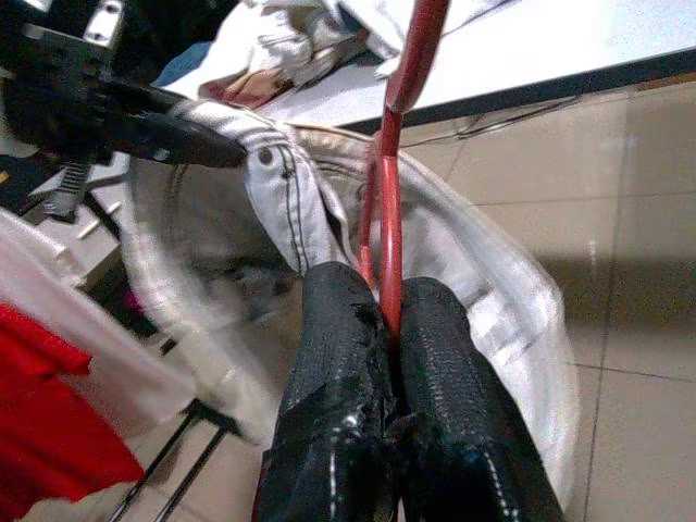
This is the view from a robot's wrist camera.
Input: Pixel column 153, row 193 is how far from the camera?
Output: ~24.5 centimeters.
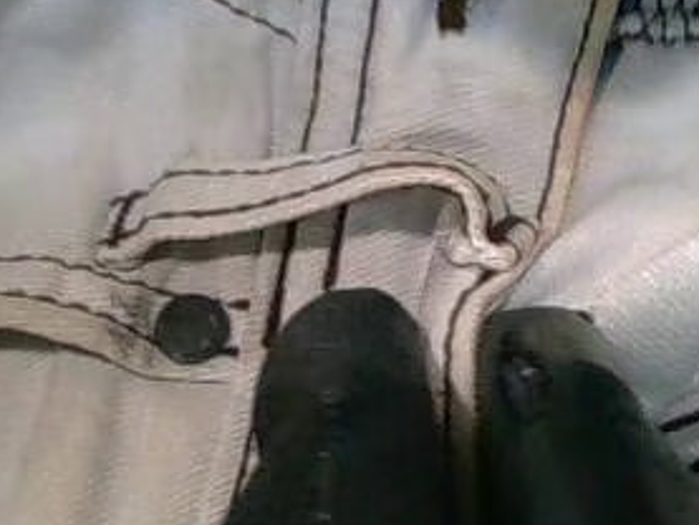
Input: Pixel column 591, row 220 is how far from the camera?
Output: ~9.3 centimeters.
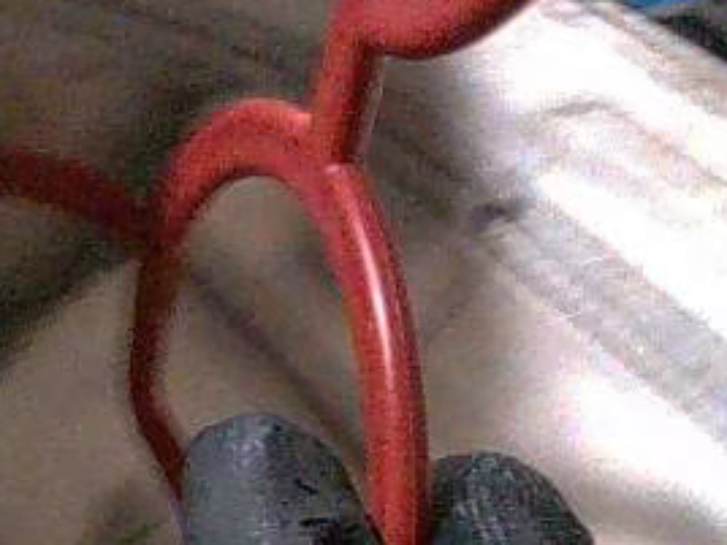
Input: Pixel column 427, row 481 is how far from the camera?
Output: ~8.5 centimeters.
